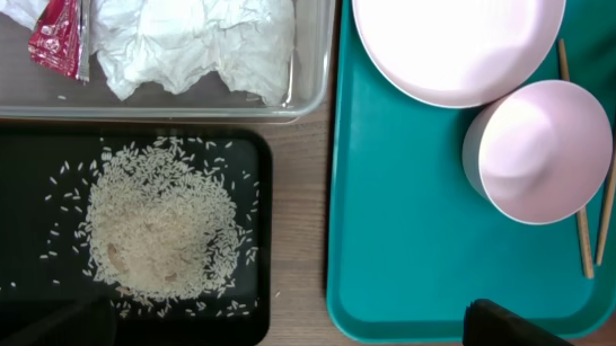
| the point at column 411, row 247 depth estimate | 35.7 centimetres |
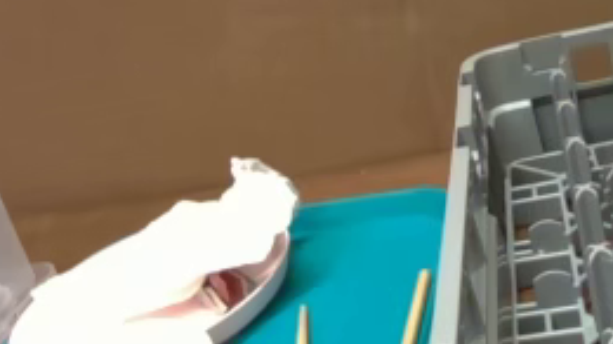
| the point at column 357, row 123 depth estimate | 66.4 centimetres |
